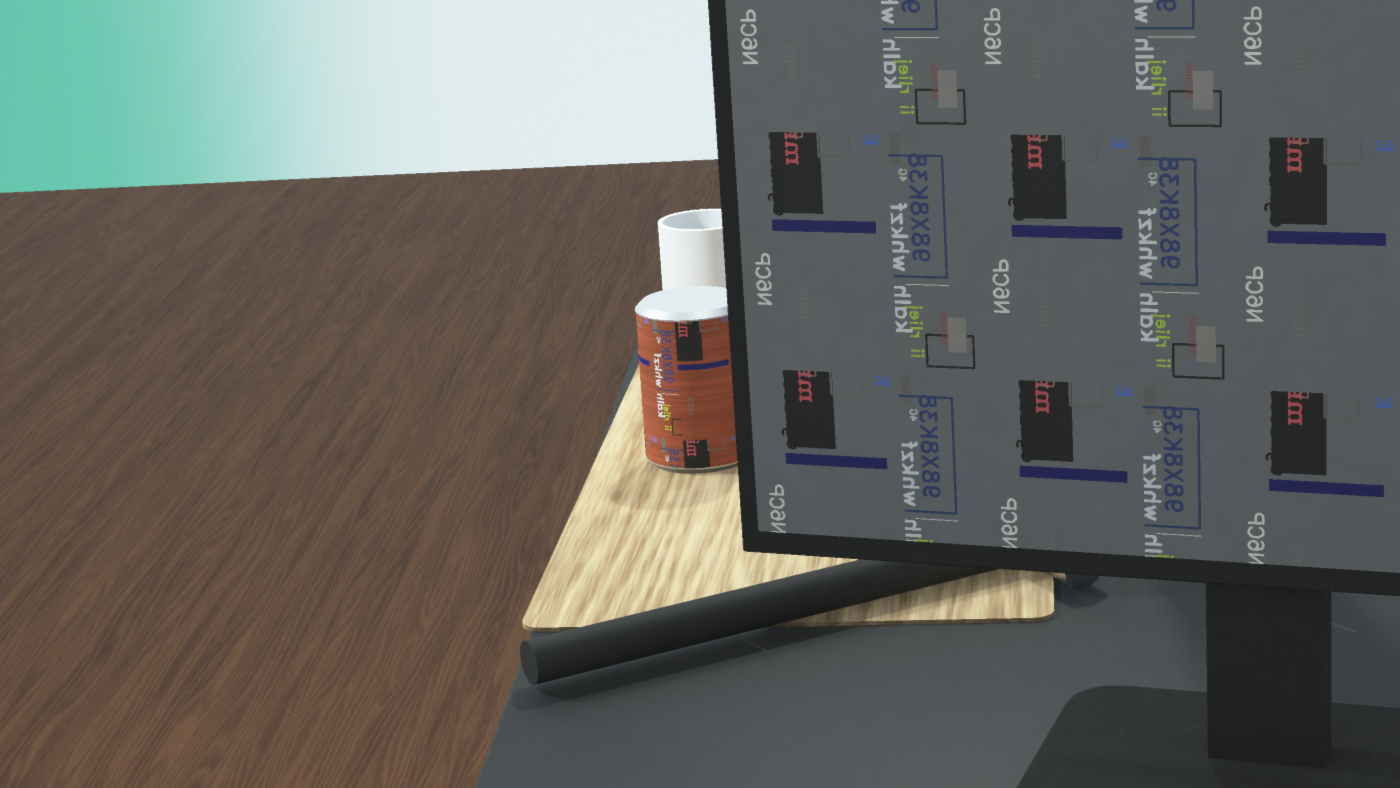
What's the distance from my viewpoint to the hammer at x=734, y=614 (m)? 1.52 m from the camera.
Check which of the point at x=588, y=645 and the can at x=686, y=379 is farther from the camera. The can at x=686, y=379, it's more distant.
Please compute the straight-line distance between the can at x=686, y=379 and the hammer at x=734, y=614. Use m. Roughly 0.30 m.
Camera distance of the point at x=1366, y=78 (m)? 1.20 m from the camera.
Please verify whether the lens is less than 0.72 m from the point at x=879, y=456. no
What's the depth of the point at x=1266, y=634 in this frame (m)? Somewhere near 1.30 m.
